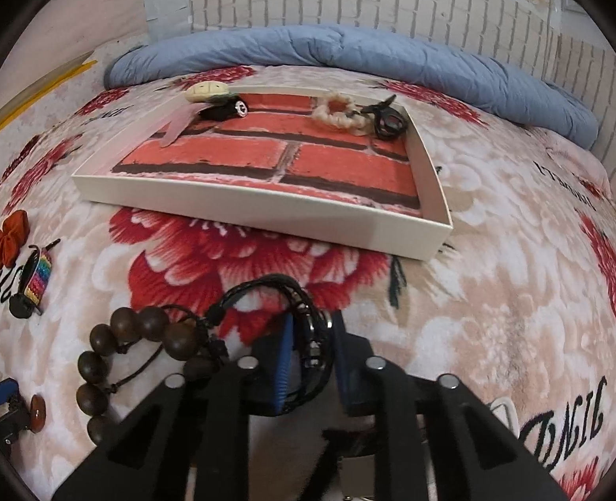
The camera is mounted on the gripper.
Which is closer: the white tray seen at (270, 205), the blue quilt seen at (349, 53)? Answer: the white tray
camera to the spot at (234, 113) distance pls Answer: 26.5 cm
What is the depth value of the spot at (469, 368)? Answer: 10.4 cm
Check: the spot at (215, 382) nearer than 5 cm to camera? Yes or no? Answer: no
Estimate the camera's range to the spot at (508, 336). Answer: 11.1 cm
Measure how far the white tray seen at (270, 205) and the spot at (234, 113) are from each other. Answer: 20.9 cm
